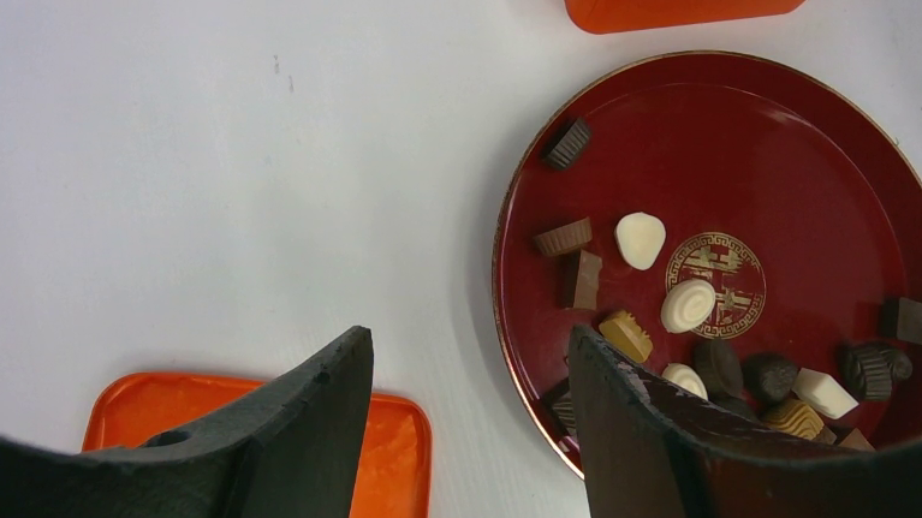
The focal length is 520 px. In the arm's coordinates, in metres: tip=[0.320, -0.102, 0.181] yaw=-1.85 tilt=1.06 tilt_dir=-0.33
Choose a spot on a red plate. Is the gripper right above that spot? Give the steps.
Red plate: pixel (735, 152)
Where the gripper would land: (447, 347)
Offset right in the image: about 0.196 m
Offset up in the image: about 0.130 m
Image right, in the arm's axes = (cos(yaw), sin(yaw)) = (cos(-1.85), sin(-1.85)) = (-0.276, -0.961)
Image up, in the arm's axes = (-sin(yaw), cos(yaw)) = (0.961, -0.276)
Move = offset right * image right + offset up * image up = 0.196 * (-0.276, -0.961) + 0.130 * (0.961, -0.276) = (0.071, -0.224) m
Goal = tip + move = (0.320, -0.102) + (0.071, -0.224) = (0.391, -0.326) m
Length of the move = sqrt(0.071^2 + (-0.224)^2) = 0.235 m
Lined up (within 0.02 m)? 0.235 >= 0.02, so no
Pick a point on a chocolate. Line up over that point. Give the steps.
Chocolate: pixel (908, 315)
Where the gripper would land: (447, 347)
Offset right in the image: about 0.295 m
Offset up in the image: about 0.018 m
Image right, in the arm's axes = (cos(yaw), sin(yaw)) = (cos(-1.85), sin(-1.85)) = (-0.276, -0.961)
Image up, in the arm's axes = (-sin(yaw), cos(yaw)) = (0.961, -0.276)
Move = offset right * image right + offset up * image up = 0.295 * (-0.276, -0.961) + 0.018 * (0.961, -0.276) = (-0.064, -0.288) m
Goal = tip + move = (0.320, -0.102) + (-0.064, -0.288) = (0.256, -0.390) m
Length of the move = sqrt((-0.064)^2 + (-0.288)^2) = 0.295 m
Lined up already (within 0.02 m)? 0.295 >= 0.02, so no
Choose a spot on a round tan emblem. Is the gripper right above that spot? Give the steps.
Round tan emblem: pixel (713, 257)
Where the gripper would land: (447, 347)
Offset right in the image: about 0.173 m
Offset up in the image: about 0.057 m
Image right, in the arm's axes = (cos(yaw), sin(yaw)) = (cos(-1.85), sin(-1.85)) = (-0.276, -0.961)
Image up, in the arm's axes = (-sin(yaw), cos(yaw)) = (0.961, -0.276)
Move = offset right * image right + offset up * image up = 0.173 * (-0.276, -0.961) + 0.057 * (0.961, -0.276) = (0.007, -0.182) m
Goal = tip + move = (0.320, -0.102) + (0.007, -0.182) = (0.327, -0.284) m
Length of the move = sqrt(0.007^2 + (-0.182)^2) = 0.182 m
Lined up (within 0.02 m)? 0.182 >= 0.02, so no
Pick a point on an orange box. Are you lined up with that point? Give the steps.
Orange box: pixel (614, 5)
Where the gripper would land: (447, 347)
Offset right in the image: about 0.104 m
Offset up in the image: about 0.214 m
Image right, in the arm's axes = (cos(yaw), sin(yaw)) = (cos(-1.85), sin(-1.85)) = (-0.276, -0.961)
Image up, in the arm's axes = (-sin(yaw), cos(yaw)) = (0.961, -0.276)
Move = offset right * image right + offset up * image up = 0.104 * (-0.276, -0.961) + 0.214 * (0.961, -0.276) = (0.177, -0.159) m
Goal = tip + move = (0.320, -0.102) + (0.177, -0.159) = (0.497, -0.261) m
Length of the move = sqrt(0.177^2 + (-0.159)^2) = 0.238 m
Lined up (within 0.02 m)? 0.238 >= 0.02, so no
